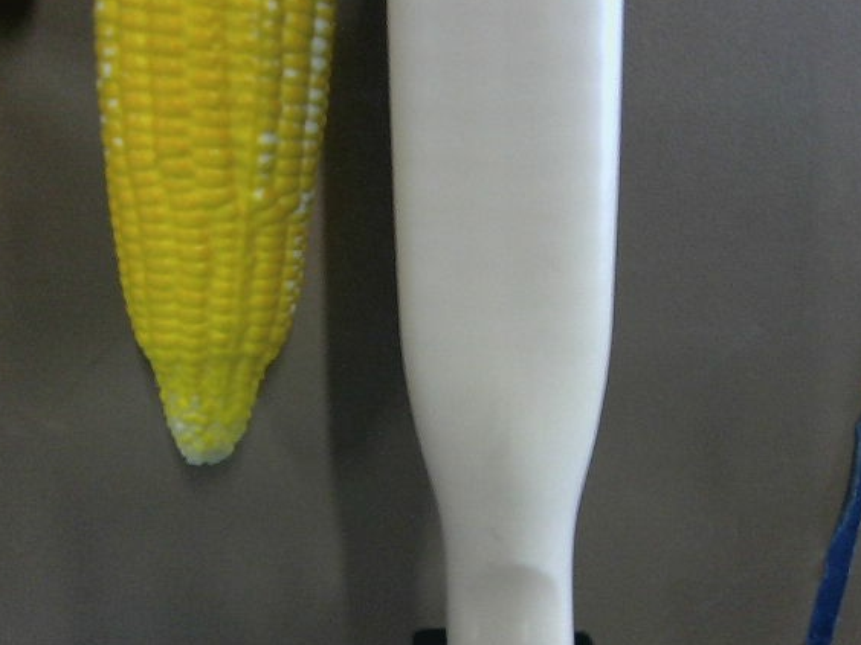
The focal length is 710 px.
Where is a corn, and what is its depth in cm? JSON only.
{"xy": [214, 20], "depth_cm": 14.3}
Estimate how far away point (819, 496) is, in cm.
23.4
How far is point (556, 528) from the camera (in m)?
0.119
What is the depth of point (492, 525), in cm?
11.8
